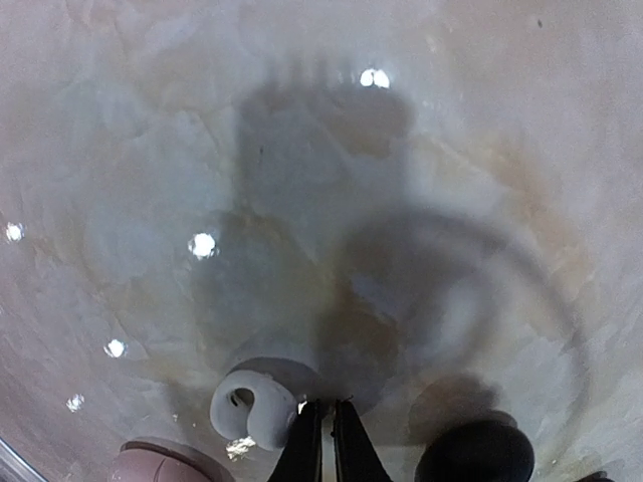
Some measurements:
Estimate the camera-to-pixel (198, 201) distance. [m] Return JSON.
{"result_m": 0.076}

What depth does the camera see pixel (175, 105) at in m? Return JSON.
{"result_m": 0.069}

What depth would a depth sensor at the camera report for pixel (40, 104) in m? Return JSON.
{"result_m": 0.069}

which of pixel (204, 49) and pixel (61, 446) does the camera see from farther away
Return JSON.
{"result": "pixel (61, 446)"}

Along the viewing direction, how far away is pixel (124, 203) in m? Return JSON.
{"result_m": 0.077}

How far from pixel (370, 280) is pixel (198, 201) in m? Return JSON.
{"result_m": 0.044}

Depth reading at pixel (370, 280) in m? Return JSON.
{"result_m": 0.079}

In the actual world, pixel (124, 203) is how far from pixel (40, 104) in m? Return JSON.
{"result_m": 0.042}

